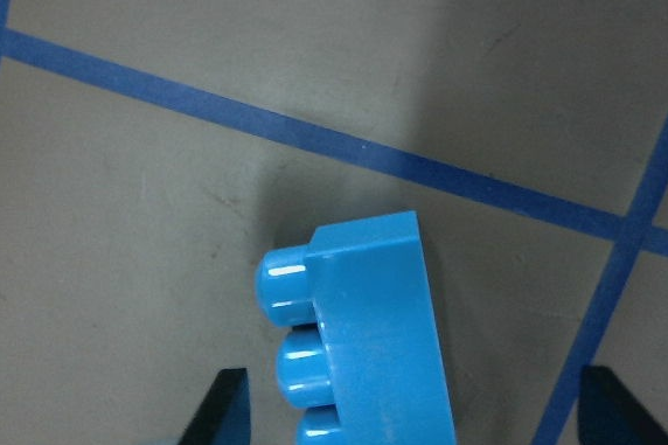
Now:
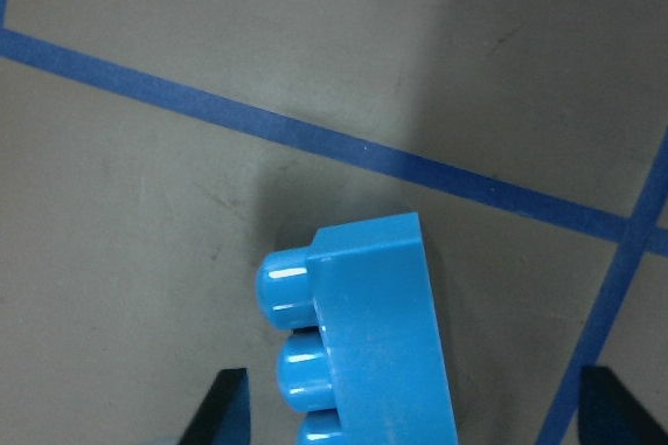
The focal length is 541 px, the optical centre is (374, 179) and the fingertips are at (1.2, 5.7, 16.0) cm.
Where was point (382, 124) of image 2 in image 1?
[380, 123]
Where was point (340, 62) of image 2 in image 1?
[339, 62]
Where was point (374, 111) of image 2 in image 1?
[372, 110]
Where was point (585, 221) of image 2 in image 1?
[582, 220]
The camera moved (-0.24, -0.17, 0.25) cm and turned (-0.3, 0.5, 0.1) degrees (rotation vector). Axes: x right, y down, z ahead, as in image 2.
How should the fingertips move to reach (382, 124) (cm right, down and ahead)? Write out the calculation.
Same point in image 1: (380, 123)
Lens distortion: small
With the camera's turn undone = (380, 123) rotated by (0.3, -0.5, -0.1) degrees = (375, 120)
Disparity in x = 375 − 382 = -7 px, too small to triangulate
Depth by eye ≈ 18.9 cm
Right of the camera = (x − centre x) × depth ÷ focal length = (382 − 374) × 18.9 ÷ 541 = 0.3 cm
Down from the camera = (y − centre y) × depth ÷ focal length = (124 − 179) × 18.9 ÷ 541 = -1.9 cm
Offset = (right, down, depth) − fingertips = (0.3, -1.9, 18.9) − (1.2, 5.7, 16.0) = (-0.9, -7.6, 2.9) cm
Between the fingers? no
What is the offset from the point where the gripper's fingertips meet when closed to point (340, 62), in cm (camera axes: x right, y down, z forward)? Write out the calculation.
Same point in image 1: (339, 62)
Lens distortion: small
With the camera's turn undone = (339, 62) rotated by (0.3, -0.5, -0.1) degrees = (334, 59)
Disparity in x = 334 − 340 = -6 px, too small to triangulate
Depth by eye ≈ 18.5 cm
Right of the camera = (x − centre x) × depth ÷ focal length = (340 − 374) × 18.5 ÷ 541 = -1.2 cm
Down from the camera = (y − centre y) × depth ÷ focal length = (62 − 179) × 18.5 ÷ 541 = -4.0 cm
Offset = (right, down, depth) − fingertips = (-1.2, -4.0, 18.5) − (1.2, 5.7, 16.0) = (-2.4, -9.7, 2.5) cm
Between the fingers? no
